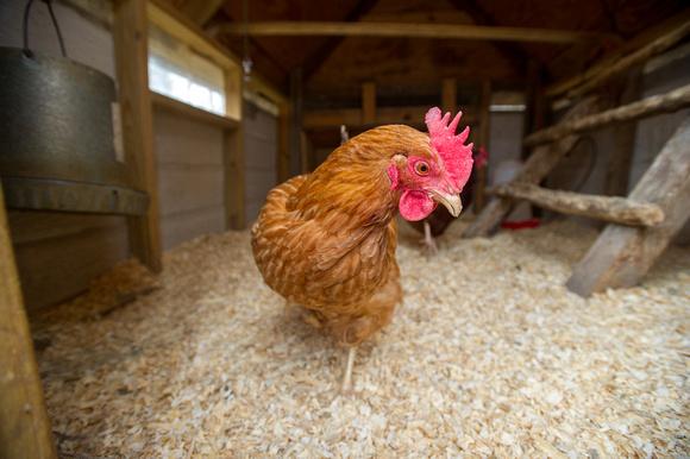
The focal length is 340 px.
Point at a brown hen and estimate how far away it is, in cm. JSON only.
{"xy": [355, 226], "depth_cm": 37.8}
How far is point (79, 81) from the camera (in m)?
0.453
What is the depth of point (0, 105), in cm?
40.9
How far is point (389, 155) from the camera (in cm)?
35.7
